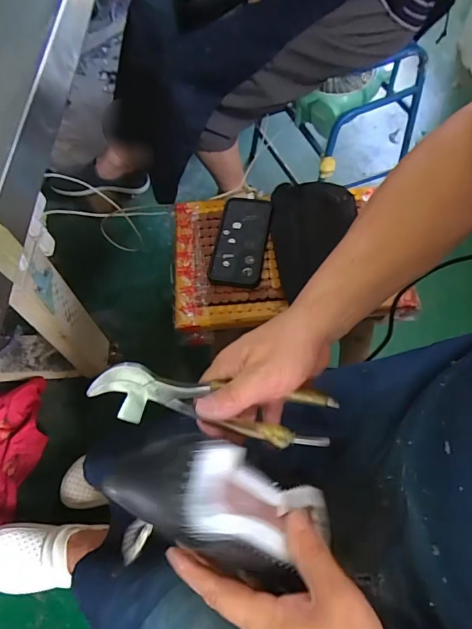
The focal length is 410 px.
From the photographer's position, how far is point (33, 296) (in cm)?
68.3

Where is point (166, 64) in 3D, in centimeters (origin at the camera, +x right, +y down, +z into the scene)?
(-13.5, -48.8, 80.1)

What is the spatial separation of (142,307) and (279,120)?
698 mm

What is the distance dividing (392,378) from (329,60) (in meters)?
0.70

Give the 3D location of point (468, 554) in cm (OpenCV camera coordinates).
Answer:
(15.3, 15.7, 27.0)

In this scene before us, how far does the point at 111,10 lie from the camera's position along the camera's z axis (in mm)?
2010

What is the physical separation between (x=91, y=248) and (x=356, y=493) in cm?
111.2

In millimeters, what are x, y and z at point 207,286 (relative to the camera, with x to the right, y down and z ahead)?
(-43, -42, 620)

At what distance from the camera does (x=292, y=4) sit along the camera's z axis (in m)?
0.82

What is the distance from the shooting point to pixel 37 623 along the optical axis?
32.35 inches

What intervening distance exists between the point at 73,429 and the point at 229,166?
2.579 ft

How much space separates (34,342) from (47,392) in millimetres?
132

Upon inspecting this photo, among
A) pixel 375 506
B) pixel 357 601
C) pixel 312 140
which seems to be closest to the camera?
pixel 357 601

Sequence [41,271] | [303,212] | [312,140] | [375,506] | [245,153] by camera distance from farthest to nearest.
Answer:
[245,153] → [312,140] → [41,271] → [303,212] → [375,506]

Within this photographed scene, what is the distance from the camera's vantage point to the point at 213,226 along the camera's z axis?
677 mm

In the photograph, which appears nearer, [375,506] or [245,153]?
[375,506]

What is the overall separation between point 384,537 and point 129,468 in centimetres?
26.6

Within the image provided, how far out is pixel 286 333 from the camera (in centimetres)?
31.1

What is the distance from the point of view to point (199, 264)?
2.111 ft

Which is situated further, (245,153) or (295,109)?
(245,153)

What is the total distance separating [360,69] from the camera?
0.88 meters

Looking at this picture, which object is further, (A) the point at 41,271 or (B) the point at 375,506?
(A) the point at 41,271

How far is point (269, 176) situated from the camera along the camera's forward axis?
138.3cm
